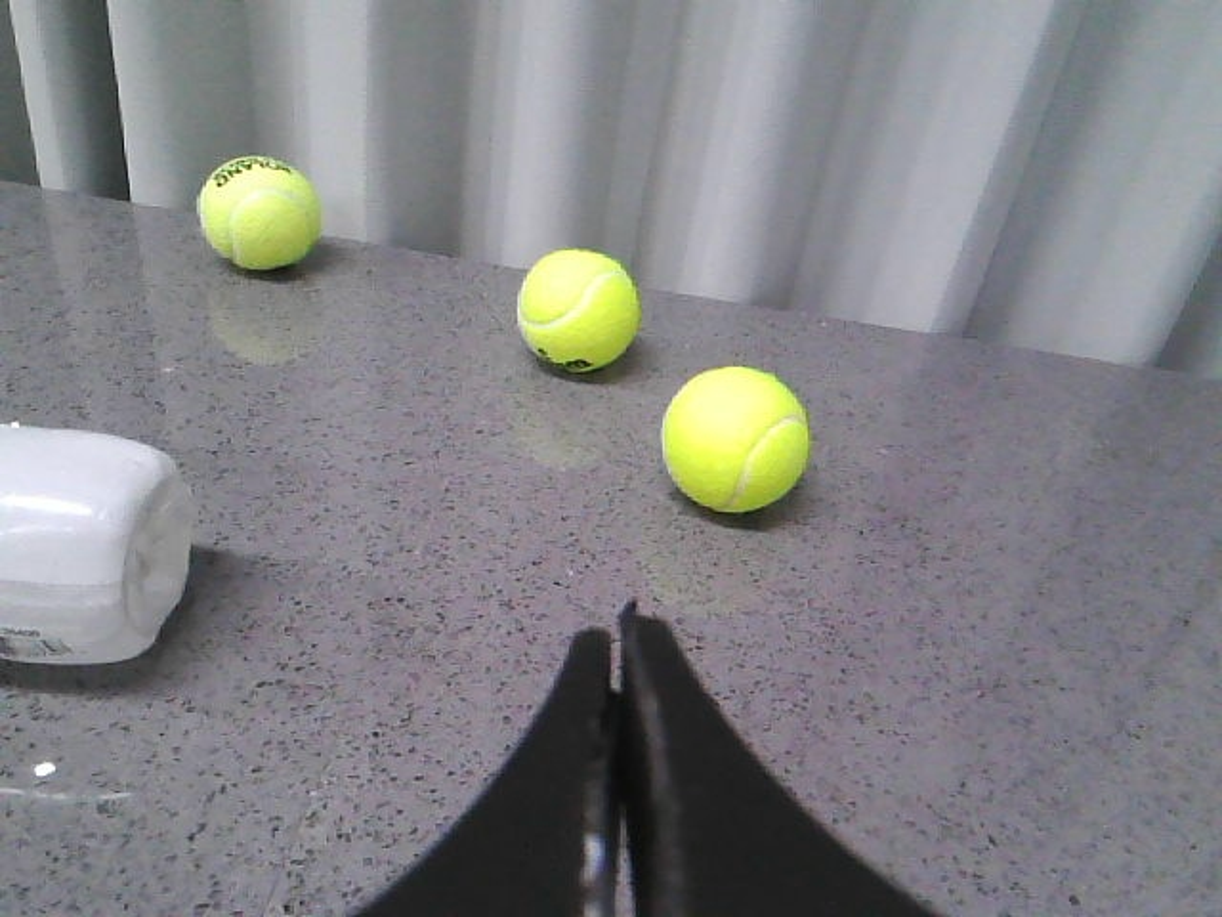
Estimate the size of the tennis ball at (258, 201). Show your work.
Physical size ≈ 6.4 cm
Edge pixels: (258, 157), (258, 268)
Apparent size = 268 - 157 = 111 px
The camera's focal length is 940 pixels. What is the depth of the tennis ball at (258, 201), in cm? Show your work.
Depth = focal length × physical size / apparent size = 940 × 6.4 / 111 = 54.2 cm
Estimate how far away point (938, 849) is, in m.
0.300
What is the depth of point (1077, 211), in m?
0.625
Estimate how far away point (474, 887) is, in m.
0.064
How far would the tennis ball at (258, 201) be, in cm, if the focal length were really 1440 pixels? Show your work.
Depth = focal length × physical size / apparent size = 1440 × 6.4 / 111 = 83.0 cm
